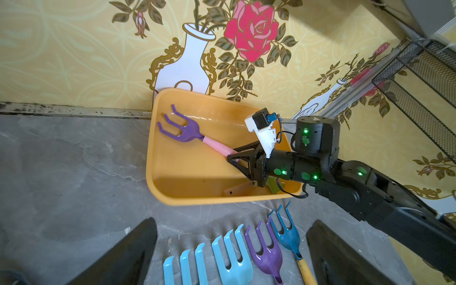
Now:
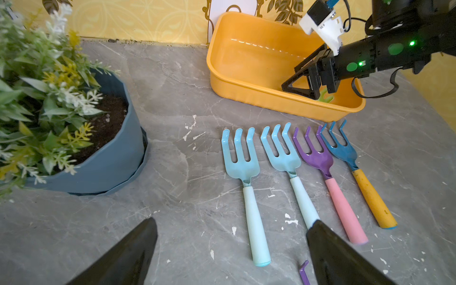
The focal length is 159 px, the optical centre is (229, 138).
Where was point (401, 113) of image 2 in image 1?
hidden
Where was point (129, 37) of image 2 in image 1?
[31, 100]
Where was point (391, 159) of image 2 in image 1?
hidden
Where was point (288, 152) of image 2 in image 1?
[240, 258]
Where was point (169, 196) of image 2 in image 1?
out of view
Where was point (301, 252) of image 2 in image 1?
out of view
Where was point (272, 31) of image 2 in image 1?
[221, 107]
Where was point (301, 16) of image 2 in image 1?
[250, 93]
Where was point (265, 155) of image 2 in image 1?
[216, 269]
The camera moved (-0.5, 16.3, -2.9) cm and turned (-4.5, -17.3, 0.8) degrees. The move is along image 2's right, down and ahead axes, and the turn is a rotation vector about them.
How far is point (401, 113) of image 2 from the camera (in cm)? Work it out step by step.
Same point in image 1: hidden, so can't triangulate
Depth by eye ≈ 46.1 cm
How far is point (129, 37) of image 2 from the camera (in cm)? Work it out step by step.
Same point in image 1: (31, 100)
Lens distortion: small, but non-square pixels can throw off triangulation
Depth by eye ≈ 42.4 cm
